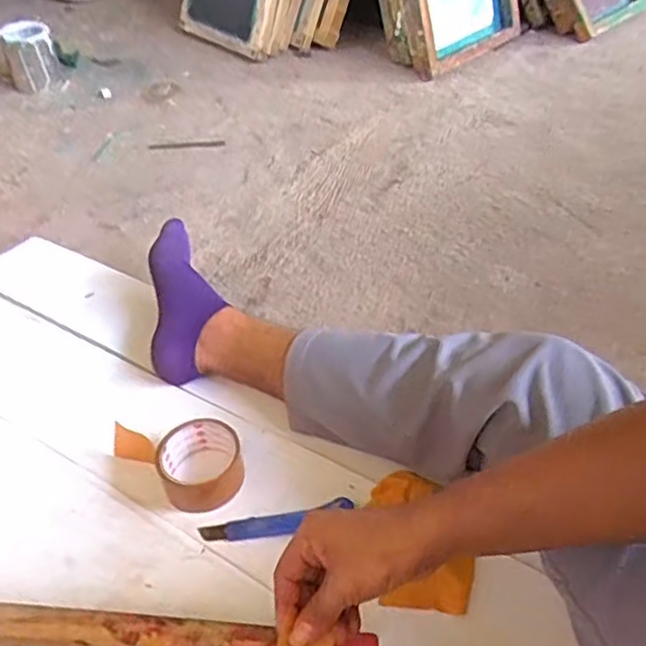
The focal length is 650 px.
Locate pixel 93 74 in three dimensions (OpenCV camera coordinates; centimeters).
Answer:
(-51.7, -56.2, 147.3)

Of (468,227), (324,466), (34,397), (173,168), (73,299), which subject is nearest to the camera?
(324,466)

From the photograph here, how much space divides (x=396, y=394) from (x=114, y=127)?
0.94m

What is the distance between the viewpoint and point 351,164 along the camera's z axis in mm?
1182

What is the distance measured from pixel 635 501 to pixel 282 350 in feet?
1.42

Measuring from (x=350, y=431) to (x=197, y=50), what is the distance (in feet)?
3.88

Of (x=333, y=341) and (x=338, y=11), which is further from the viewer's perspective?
(x=338, y=11)

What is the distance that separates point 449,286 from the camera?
3.141ft

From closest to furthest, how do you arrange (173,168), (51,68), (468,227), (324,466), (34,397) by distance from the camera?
(324,466), (34,397), (468,227), (173,168), (51,68)

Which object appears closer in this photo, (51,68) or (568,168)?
(568,168)

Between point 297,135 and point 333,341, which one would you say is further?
point 297,135

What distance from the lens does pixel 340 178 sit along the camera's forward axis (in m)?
1.16

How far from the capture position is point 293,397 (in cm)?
76.9

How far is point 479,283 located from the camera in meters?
0.96

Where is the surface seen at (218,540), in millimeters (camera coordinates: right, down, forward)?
(-107, 224, 685)

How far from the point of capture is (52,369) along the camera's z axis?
861 millimetres

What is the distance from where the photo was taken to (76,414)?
2.649 ft

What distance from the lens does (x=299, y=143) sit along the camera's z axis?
1.28 metres

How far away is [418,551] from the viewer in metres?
0.47

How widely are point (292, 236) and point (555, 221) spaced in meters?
0.44

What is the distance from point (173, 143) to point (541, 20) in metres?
1.01

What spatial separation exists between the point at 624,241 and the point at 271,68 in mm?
880

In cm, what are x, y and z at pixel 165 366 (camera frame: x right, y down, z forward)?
(-19.9, 5.5, 84.0)
